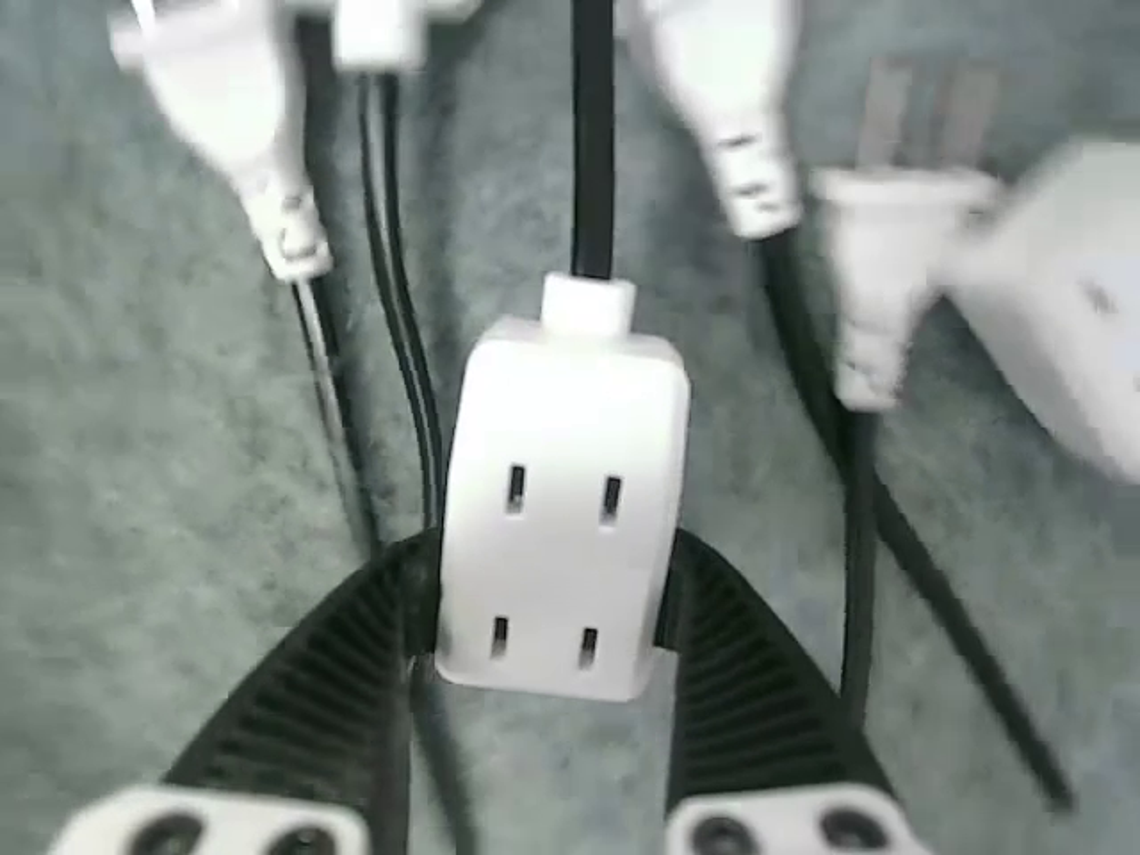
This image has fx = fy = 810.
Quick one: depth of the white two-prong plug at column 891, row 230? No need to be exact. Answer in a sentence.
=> Along the camera's viewing axis, the white two-prong plug at column 891, row 230 is 0.13 meters out.
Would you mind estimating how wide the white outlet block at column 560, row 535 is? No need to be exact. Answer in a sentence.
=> The breadth of the white outlet block at column 560, row 535 is about 0.03 meters.
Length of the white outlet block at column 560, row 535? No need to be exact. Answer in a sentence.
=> Based on the photo, the length of the white outlet block at column 560, row 535 is estimated at 0.06 meters.
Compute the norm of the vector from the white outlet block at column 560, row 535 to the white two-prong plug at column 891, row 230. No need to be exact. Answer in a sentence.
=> The segment joining the white outlet block at column 560, row 535 and the white two-prong plug at column 891, row 230 has a length of 0.07 meters.
